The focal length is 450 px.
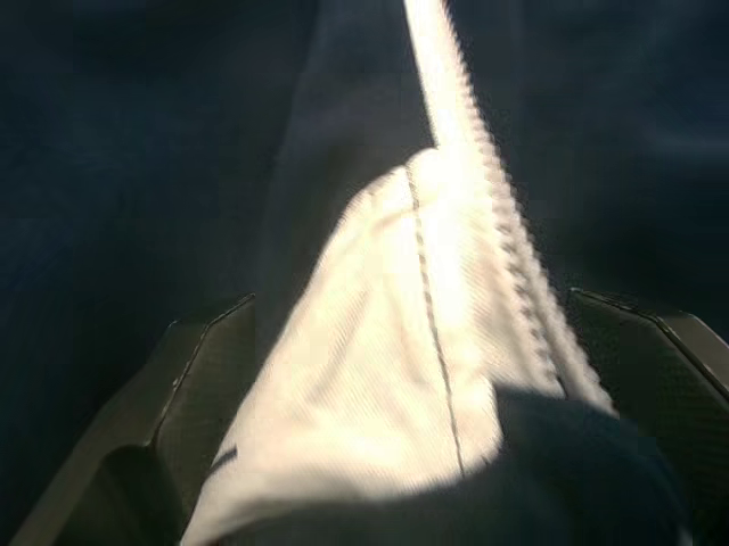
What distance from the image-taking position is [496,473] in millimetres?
79

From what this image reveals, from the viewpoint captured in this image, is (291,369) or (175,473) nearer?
(175,473)

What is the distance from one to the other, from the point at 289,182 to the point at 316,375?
5.2cm

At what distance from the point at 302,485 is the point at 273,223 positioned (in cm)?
6.1

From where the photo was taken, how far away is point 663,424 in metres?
0.074

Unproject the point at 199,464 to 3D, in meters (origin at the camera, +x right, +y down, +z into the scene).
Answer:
(-0.026, 0.030, 0.070)

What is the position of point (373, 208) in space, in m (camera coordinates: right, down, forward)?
(0.002, -0.016, 0.107)

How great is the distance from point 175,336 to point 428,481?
4.9cm

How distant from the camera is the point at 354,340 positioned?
0.297 ft

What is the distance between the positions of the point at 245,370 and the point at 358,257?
0.111 feet

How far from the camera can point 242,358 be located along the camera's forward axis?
0.086 m

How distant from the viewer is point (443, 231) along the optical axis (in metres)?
0.100

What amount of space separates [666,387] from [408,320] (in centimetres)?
4.6

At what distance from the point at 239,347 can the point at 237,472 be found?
22mm

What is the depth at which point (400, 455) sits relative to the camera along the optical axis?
0.078 meters

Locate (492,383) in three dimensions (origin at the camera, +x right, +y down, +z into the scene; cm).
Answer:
(2.5, 2.1, 8.7)

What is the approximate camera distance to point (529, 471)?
79mm

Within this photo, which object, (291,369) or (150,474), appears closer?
(150,474)

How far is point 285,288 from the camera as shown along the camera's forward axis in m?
0.104

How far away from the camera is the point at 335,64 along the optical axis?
0.130m

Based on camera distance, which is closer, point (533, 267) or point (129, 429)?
point (129, 429)
